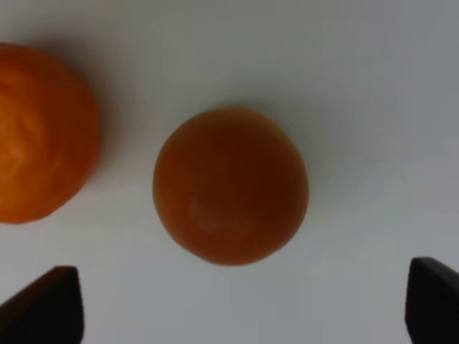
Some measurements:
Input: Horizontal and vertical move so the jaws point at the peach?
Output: 0.3 centimeters left; 0.8 centimeters up
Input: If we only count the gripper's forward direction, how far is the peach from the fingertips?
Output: Approx. 5.0 centimeters
